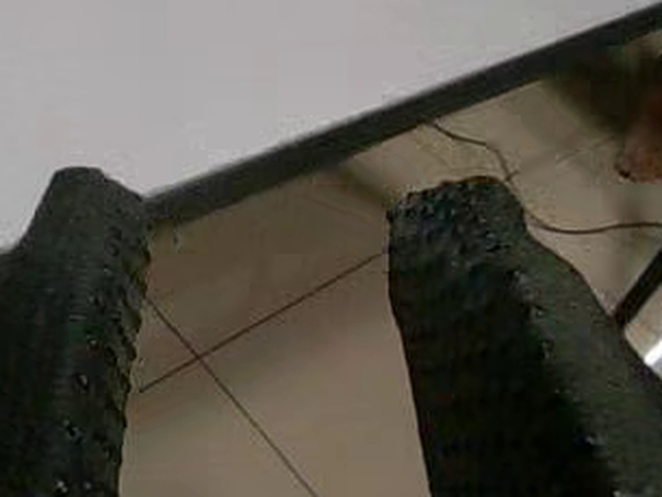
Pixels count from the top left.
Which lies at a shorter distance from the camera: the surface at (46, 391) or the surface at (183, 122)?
the surface at (46, 391)
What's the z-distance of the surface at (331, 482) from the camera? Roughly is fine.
approx. 921 millimeters
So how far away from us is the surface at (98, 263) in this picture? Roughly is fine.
approx. 79 millimeters
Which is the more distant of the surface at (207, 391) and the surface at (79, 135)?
the surface at (207, 391)
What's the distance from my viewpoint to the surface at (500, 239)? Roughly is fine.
approx. 86 millimeters
